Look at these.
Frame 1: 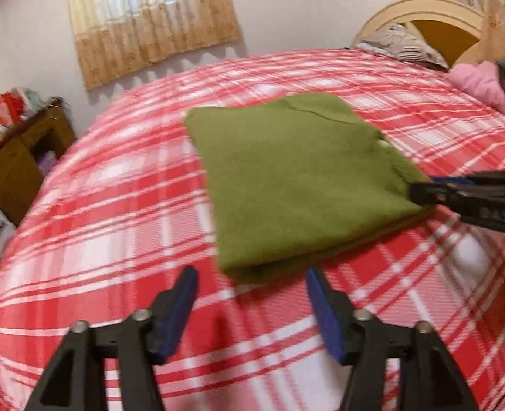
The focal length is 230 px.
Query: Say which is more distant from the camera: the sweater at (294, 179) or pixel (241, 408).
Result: The sweater at (294, 179).
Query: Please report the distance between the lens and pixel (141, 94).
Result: ~83.9 centimetres.
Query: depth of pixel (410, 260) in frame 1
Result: ~14.9 centimetres.
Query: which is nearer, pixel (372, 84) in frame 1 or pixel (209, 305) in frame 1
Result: Pixel (209, 305) in frame 1.
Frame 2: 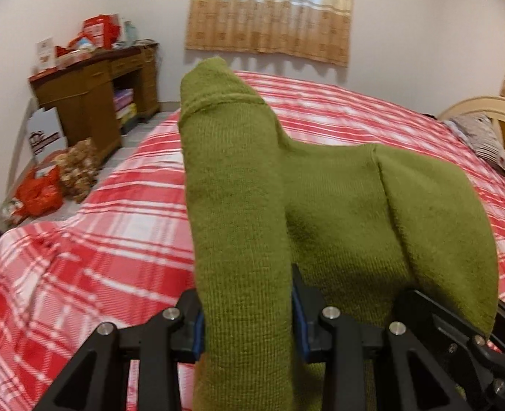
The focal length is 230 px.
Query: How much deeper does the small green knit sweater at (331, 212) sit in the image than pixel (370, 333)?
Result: ~4.8 centimetres.
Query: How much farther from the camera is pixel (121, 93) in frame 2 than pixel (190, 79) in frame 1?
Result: 61.7 centimetres.
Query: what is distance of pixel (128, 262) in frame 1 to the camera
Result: ~18.8 centimetres.
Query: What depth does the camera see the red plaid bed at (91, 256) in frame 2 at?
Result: ~20.8 centimetres.
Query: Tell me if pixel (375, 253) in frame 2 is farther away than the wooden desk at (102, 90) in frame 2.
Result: No.
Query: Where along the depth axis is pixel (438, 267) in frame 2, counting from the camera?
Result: ~8.3 centimetres.
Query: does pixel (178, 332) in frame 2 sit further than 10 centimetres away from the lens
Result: No.
